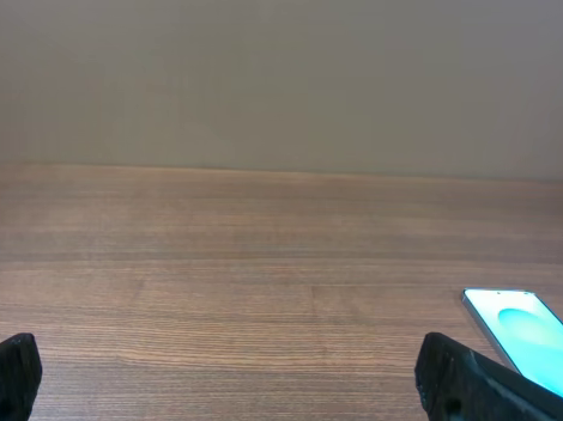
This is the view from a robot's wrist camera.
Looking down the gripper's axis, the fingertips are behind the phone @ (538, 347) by 17 cm.
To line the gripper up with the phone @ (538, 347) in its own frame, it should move 25 cm to the right and 16 cm down.
